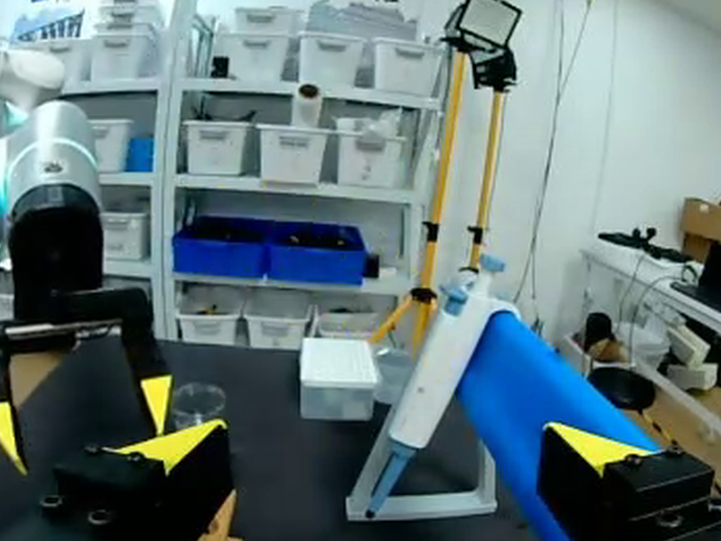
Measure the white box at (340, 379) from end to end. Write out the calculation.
Actual size ≈ 10.2 cm
Edge pixels: (301, 379), (378, 379)
Apparent size = 378 - 301 = 77 px
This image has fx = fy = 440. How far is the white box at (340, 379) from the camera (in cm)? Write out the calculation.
Depth = focal length * actual size / apparent size = 440 * 10.2 / 77 = 58.3 cm
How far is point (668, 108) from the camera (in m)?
2.502
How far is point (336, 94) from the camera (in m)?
1.726
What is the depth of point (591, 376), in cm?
167.5
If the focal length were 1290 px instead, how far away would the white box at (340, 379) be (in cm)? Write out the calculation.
Depth = focal length * actual size / apparent size = 1290 * 10.2 / 77 = 170.9 cm
